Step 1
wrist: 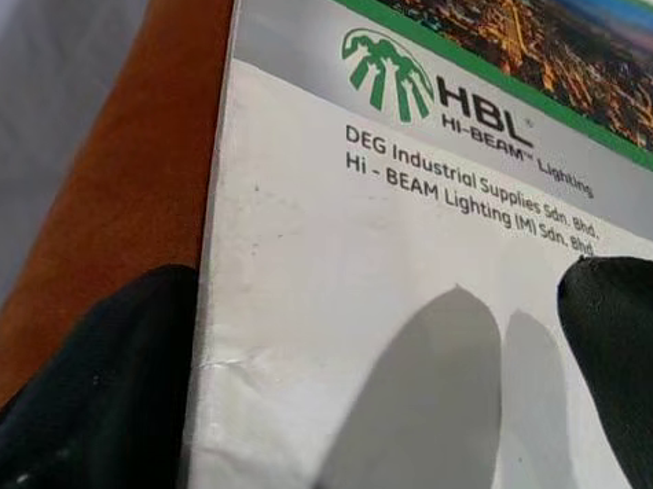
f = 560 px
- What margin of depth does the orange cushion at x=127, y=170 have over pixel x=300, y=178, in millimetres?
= 24
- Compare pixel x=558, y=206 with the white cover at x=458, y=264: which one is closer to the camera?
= white cover at x=458, y=264
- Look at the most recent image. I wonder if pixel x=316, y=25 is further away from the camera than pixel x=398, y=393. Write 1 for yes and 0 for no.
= 1
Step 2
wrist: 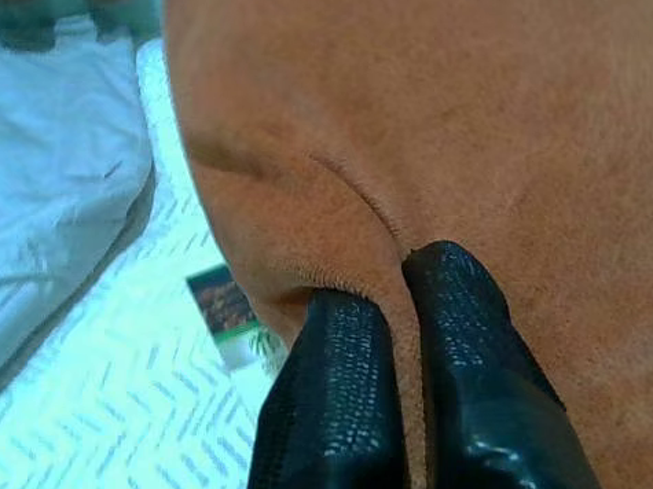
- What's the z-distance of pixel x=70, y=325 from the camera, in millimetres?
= 499
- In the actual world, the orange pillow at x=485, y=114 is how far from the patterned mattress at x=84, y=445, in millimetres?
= 410
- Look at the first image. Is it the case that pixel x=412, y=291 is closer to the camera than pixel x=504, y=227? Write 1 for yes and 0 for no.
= 1
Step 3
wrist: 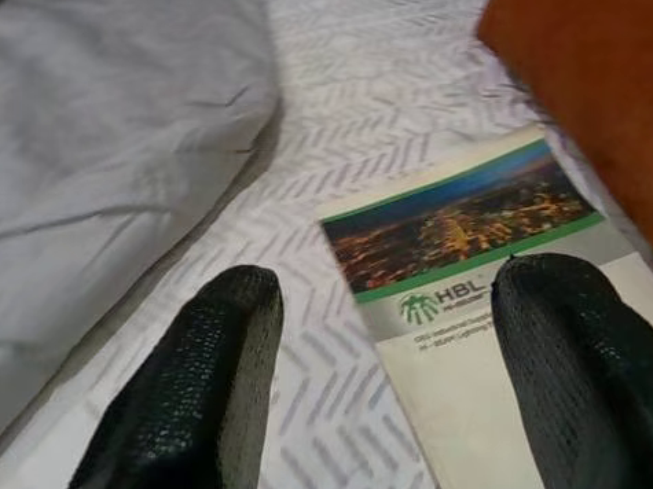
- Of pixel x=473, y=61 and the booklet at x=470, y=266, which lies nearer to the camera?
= booklet at x=470, y=266
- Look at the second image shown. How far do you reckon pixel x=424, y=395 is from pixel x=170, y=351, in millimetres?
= 438
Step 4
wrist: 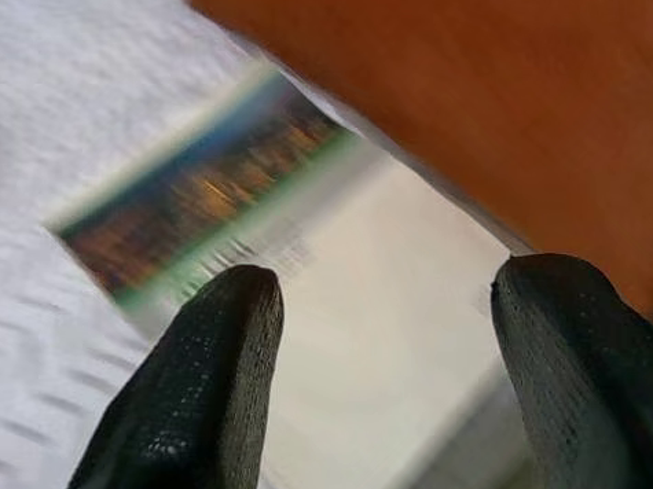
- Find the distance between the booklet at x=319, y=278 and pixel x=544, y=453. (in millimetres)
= 247
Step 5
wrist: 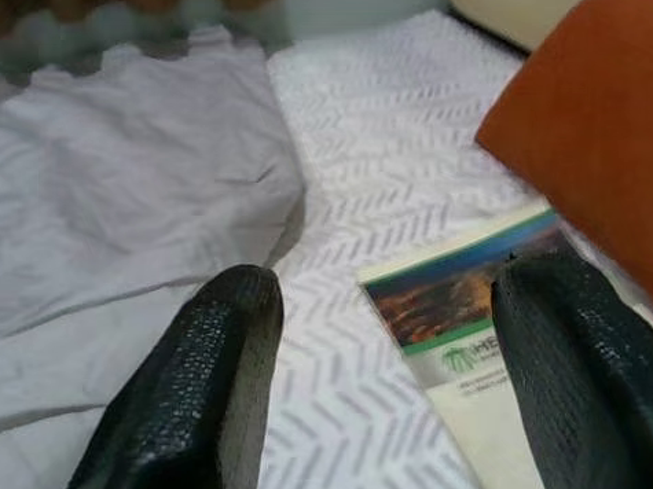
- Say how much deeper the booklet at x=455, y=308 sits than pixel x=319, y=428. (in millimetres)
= 73
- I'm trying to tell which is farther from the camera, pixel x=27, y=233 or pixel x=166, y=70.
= pixel x=166, y=70
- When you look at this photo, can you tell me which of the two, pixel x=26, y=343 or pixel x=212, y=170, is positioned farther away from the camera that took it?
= pixel x=212, y=170
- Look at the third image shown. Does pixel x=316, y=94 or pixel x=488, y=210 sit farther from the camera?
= pixel x=316, y=94
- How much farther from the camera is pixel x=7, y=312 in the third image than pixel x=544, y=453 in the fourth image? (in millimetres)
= 274
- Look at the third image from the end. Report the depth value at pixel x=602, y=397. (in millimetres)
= 63
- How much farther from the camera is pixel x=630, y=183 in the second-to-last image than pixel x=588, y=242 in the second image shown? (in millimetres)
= 175
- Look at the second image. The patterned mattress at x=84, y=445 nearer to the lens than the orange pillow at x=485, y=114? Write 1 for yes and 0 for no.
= 0
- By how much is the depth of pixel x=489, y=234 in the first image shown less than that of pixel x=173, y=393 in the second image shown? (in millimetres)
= 321
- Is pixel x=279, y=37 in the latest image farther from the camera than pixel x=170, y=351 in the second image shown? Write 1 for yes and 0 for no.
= 1
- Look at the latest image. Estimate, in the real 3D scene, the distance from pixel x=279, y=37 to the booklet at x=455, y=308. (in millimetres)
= 774
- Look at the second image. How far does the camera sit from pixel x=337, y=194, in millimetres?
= 101
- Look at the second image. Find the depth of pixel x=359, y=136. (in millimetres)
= 117
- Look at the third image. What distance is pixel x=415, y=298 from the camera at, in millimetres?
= 380
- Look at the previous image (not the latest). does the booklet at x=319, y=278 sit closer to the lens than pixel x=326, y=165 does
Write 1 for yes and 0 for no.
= 1
